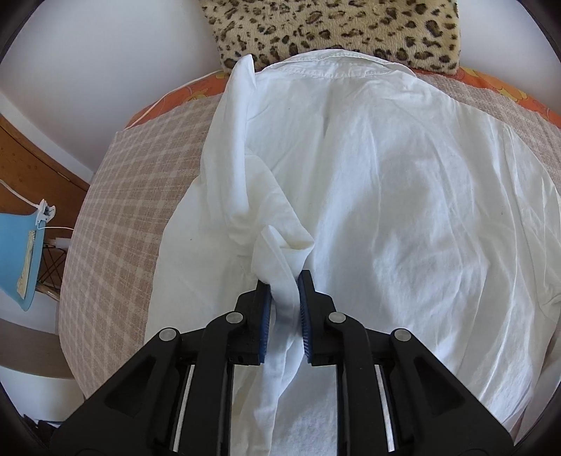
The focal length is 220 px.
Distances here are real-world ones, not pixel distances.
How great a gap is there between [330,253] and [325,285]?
1.9 cm

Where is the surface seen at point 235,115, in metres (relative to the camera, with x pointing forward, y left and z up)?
(0.156, 0.037, 0.086)

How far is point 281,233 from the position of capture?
125mm

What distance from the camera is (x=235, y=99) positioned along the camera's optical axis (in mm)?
161

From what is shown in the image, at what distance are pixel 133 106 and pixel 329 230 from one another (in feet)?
2.200

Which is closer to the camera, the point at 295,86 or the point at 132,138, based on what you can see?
the point at 295,86

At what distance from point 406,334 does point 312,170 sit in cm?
12.0

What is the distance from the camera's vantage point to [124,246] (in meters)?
0.217

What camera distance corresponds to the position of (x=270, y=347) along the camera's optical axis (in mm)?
96

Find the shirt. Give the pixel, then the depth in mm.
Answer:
[386,175], 131 mm

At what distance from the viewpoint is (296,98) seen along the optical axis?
181 mm

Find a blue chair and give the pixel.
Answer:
(21, 253)

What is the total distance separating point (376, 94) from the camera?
0.159 m

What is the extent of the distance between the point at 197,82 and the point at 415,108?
1.258ft

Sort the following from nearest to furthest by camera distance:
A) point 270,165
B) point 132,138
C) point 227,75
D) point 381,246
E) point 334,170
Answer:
point 381,246
point 334,170
point 270,165
point 227,75
point 132,138

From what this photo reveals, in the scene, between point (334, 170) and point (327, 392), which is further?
point (334, 170)

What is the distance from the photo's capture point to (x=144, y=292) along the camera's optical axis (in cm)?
18.1

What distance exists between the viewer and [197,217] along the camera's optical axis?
0.163 meters

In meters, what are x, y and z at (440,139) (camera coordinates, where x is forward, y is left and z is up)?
(0.130, -0.128, 0.067)
